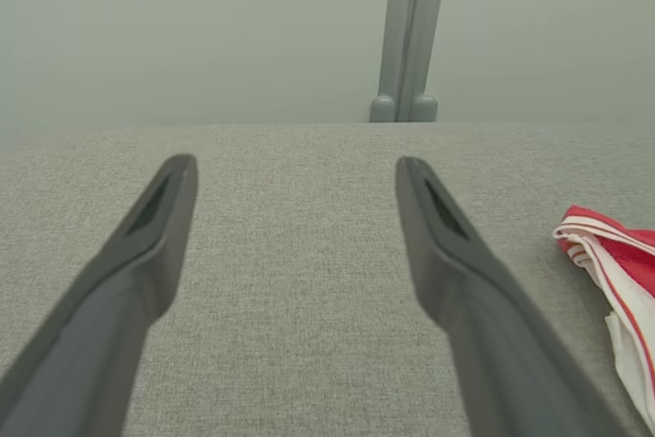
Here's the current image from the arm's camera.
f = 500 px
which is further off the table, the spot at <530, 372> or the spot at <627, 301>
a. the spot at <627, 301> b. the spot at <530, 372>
b.

